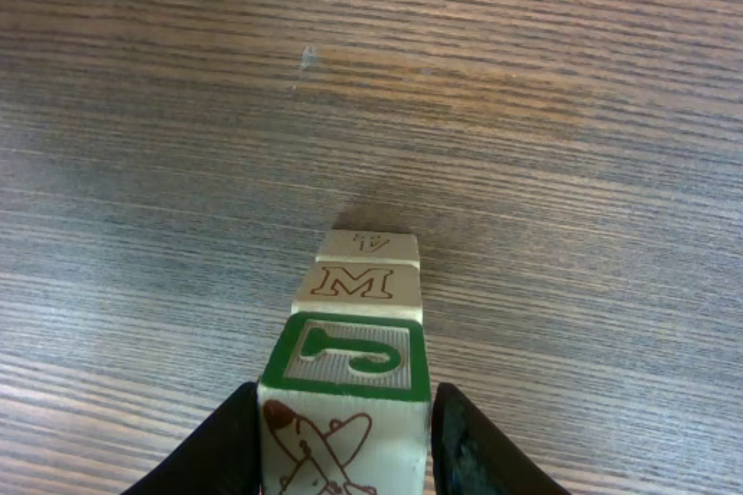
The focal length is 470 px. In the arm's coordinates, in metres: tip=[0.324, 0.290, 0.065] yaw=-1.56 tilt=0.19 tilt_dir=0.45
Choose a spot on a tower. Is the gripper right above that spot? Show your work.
Tower: at (361, 282)
Spot straight below the gripper: (348, 405)
Gap right in the picture ≈ 0.001 m
Gap up in the picture ≈ 0.016 m
Picture right, in the arm's axes = (cos(yaw), sin(yaw)) = (cos(-1.56), sin(-1.56)) = (0.011, -1.000)
Picture up, in the arm's axes = (-sin(yaw), cos(yaw)) = (1.000, 0.011)
Move = gap right · picture right + gap up · picture up = 0.001 · (0.011, -1.000) + 0.016 · (1.000, 0.011) = (0.016, -0.001) m
Target = tip + move = (0.324, 0.290) + (0.016, -0.001) = (0.340, 0.289) m
Distance to move = √(0.016² + (-0.001)²) = 0.016 m
Lined up (within 0.02 m)? 0.016 < 0.02, so yes
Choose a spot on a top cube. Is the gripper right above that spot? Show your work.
Top cube: at (346, 354)
Spot straight below the gripper: (348, 405)
Gap right in the picture ≈ 0.000 m
Gap up in the picture ≈ 0.013 m
Picture right, in the arm's axes = (cos(yaw), sin(yaw)) = (cos(-1.56), sin(-1.56)) = (0.011, -1.000)
Picture up, in the arm's axes = (-sin(yaw), cos(yaw)) = (1.000, 0.011)
Move = gap right · picture right + gap up · picture up = 0.000 · (0.011, -1.000) + 0.013 · (1.000, 0.011) = (0.013, 0.000) m
Target = tip + move = (0.324, 0.290) + (0.013, 0.000) = (0.337, 0.290) m
Distance to move = √(0.013² + 0.000²) = 0.013 m
Lined up (within 0.02 m)? 0.013 < 0.02, so yes
